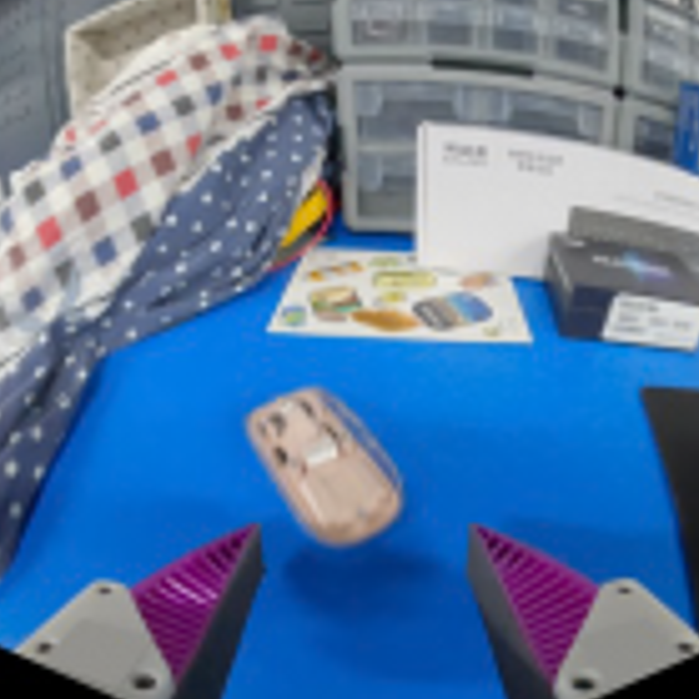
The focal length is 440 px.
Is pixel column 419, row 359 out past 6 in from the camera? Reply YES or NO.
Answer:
YES
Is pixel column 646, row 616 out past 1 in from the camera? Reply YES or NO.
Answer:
YES
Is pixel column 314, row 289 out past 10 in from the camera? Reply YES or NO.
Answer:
YES
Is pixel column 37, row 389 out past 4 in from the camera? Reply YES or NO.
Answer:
YES
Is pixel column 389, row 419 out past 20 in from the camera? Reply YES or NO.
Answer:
NO
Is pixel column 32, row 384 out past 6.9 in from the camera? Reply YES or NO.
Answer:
YES
